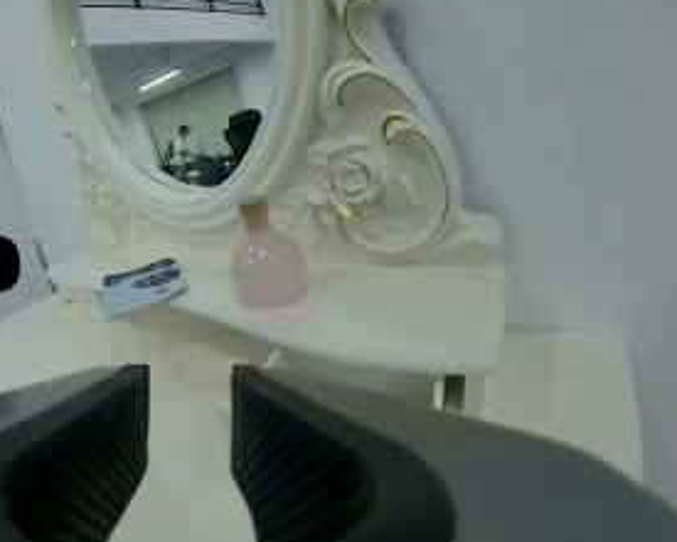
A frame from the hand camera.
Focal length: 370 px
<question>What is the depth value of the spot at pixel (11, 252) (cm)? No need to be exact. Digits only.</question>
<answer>11</answer>
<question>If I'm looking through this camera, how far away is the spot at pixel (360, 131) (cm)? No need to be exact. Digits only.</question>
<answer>34</answer>
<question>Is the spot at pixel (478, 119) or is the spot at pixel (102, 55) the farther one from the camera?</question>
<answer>spot at pixel (102, 55)</answer>
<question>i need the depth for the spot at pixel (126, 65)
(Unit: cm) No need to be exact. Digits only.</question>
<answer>46</answer>
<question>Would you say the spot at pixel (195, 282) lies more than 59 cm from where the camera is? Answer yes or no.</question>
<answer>no</answer>
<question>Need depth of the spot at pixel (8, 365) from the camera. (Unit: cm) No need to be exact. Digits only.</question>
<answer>45</answer>
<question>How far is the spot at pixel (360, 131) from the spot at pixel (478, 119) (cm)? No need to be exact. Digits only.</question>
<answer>10</answer>
